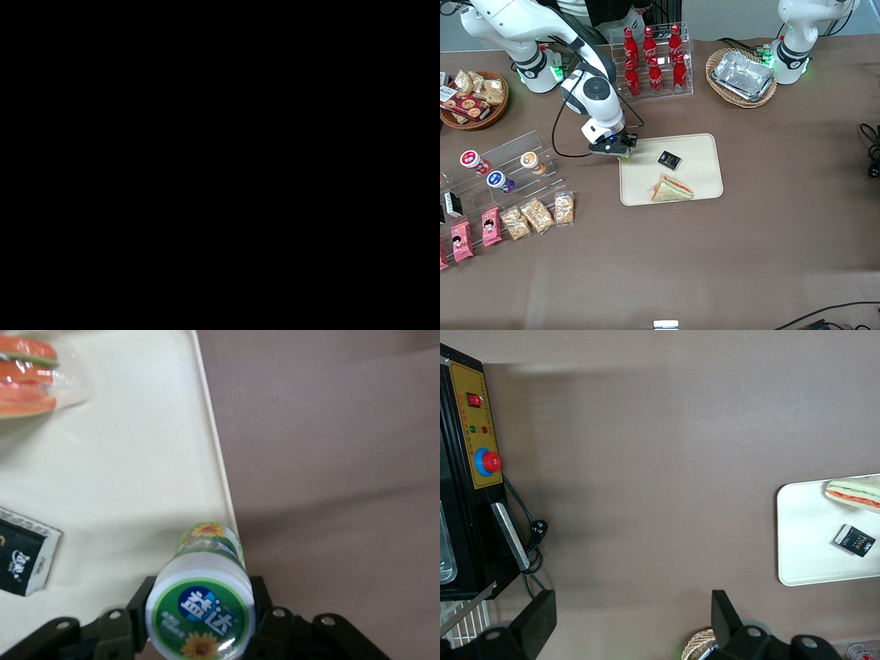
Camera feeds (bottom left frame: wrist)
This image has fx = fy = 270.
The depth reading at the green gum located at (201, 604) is 121 mm.
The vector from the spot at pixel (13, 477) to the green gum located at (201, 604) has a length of 208 mm.
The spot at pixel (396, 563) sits 231 mm from the camera.
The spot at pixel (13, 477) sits 223 mm from the camera.
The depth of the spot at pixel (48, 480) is 224 mm.
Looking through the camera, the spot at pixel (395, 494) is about 223 mm away.
